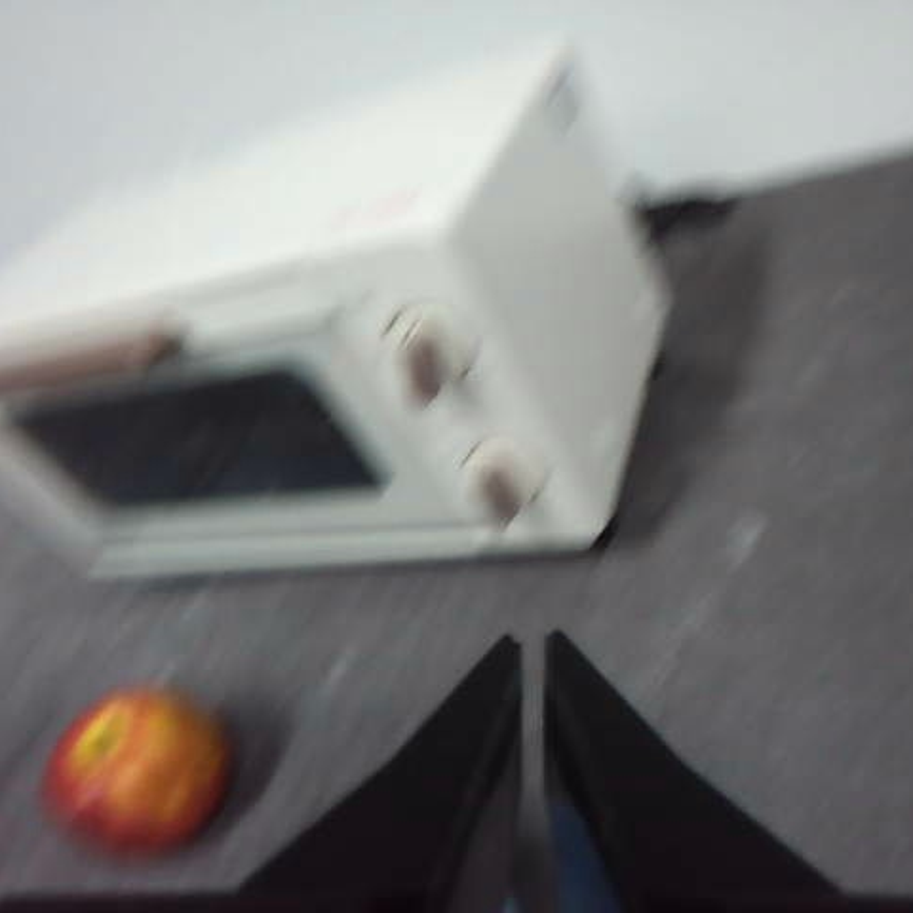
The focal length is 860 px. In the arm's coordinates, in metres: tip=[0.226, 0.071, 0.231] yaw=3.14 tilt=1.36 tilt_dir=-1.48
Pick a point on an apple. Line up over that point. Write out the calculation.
Apple: at (137, 765)
Spot straight below the gripper: below the picture
Error right in the picture ≈ -0.243 m
Error up in the picture ≈ 0.144 m
Picture right, in the arm's axes = (cos(yaw), sin(yaw)) = (cos(3.14), sin(3.14)) = (-1.000, 0.002)
Picture up, in the arm's axes = (-sin(yaw), cos(yaw)) = (-0.002, -1.000)
Move = error right · picture right + error up · picture up = -0.243 · (-1.000, 0.002) + 0.144 · (-0.002, -1.000) = (0.243, -0.144) m
Target = tip + move = (0.226, 0.071) + (0.243, -0.144) = (0.469, -0.073) m
Distance to move = √(0.243² + (-0.144)²) = 0.282 m
Lined up before the move (within 0.02 m)? 0.282 ≥ 0.02, so no
